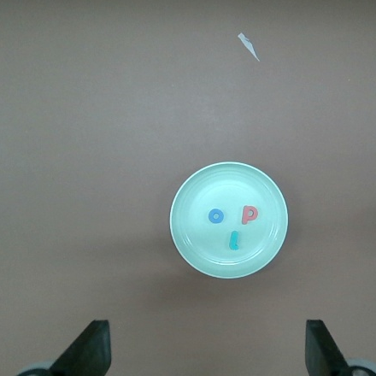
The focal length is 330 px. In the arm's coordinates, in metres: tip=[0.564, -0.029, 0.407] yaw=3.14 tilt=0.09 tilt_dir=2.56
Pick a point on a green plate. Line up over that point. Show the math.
Green plate: at (192, 248)
Going straight down, the gripper lands at: (206, 206)
Offset right in the image: about -0.026 m
Offset up in the image: about -0.071 m
Image right, in the arm's axes = (cos(yaw), sin(yaw)) = (cos(3.14), sin(3.14)) = (-1.000, 0.002)
Image up, in the arm's axes = (-sin(yaw), cos(yaw)) = (-0.002, -1.000)
Move = offset right * image right + offset up * image up = -0.026 * (-1.000, 0.002) + (-0.071) * (-0.002, -1.000) = (0.026, 0.071) m
New position = tip + move = (0.564, -0.029) + (0.026, 0.071) = (0.590, 0.042) m
Length of the move = sqrt(0.026^2 + 0.071^2) = 0.076 m
Lined up already (within 0.02 m)? 0.076 >= 0.02, so no
